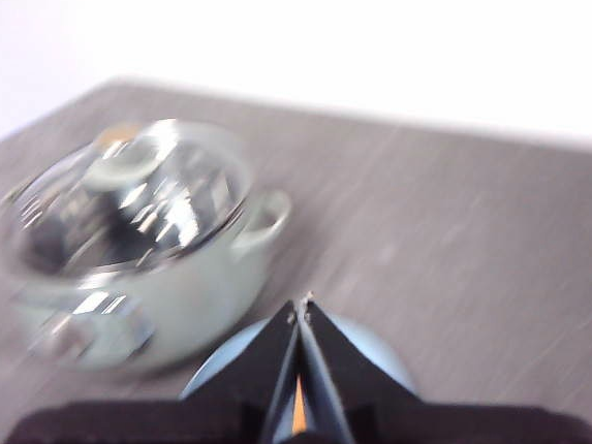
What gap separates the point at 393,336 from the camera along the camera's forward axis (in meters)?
0.466

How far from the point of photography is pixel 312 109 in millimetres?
870

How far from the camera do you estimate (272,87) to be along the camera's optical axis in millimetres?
911

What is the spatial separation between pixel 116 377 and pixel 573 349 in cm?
43.7

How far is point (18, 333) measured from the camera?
0.513m

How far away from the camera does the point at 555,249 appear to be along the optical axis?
21.12 inches

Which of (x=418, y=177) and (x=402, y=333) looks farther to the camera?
(x=418, y=177)

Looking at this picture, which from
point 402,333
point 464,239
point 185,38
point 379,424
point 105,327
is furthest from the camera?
point 185,38

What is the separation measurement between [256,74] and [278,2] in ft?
0.500

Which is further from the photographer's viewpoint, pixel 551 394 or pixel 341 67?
pixel 341 67

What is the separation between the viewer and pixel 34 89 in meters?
1.225

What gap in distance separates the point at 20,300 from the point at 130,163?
0.152 metres

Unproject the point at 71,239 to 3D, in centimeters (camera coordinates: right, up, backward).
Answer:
(-23.8, -1.8, -49.9)

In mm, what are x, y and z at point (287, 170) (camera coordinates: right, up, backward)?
(-13, 80, -722)

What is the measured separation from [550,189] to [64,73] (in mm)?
1087

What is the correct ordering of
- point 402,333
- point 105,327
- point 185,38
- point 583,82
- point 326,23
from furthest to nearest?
1. point 185,38
2. point 326,23
3. point 583,82
4. point 402,333
5. point 105,327

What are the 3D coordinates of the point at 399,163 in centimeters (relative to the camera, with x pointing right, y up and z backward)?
(15.7, 8.9, -70.5)

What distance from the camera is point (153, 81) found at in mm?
1039

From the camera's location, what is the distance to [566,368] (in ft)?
1.378

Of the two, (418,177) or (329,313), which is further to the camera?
(418,177)

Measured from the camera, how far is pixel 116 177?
1.399ft

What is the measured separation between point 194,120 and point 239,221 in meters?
0.511

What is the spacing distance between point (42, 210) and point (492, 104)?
644mm
